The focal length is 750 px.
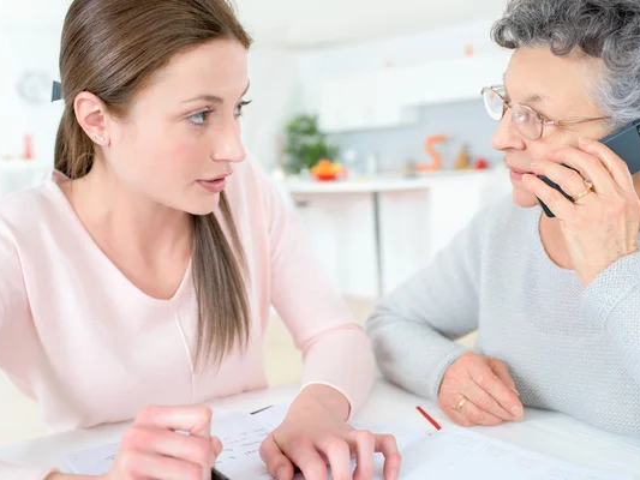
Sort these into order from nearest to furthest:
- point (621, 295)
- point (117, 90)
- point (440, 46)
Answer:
point (621, 295) → point (117, 90) → point (440, 46)

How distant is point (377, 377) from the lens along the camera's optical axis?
4.68 ft

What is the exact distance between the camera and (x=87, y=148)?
4.38ft

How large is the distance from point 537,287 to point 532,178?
10.4 inches

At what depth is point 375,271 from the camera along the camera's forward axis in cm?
629

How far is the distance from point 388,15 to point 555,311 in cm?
525

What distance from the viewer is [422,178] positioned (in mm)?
5709

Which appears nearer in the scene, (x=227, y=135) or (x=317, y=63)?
(x=227, y=135)

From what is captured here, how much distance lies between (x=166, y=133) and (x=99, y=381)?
41 centimetres

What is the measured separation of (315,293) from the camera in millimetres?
1407

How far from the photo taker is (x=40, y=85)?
20.9 feet

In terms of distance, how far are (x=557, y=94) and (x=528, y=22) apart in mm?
132

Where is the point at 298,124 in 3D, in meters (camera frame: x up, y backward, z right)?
(1.12, -7.26, -0.21)

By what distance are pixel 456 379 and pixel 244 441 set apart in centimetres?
36

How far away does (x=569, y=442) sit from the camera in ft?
3.45

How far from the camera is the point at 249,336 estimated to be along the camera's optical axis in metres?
1.40

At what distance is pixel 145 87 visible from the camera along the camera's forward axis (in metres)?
1.15

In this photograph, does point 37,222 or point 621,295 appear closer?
point 621,295

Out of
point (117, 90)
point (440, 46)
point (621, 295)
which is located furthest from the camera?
point (440, 46)

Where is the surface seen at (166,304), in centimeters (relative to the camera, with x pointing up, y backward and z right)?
(-11, -128, -26)

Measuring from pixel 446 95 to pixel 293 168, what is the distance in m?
1.72

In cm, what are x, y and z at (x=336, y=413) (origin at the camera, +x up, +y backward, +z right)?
(-26, -111, 2)

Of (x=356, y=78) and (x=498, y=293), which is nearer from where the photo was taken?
(x=498, y=293)
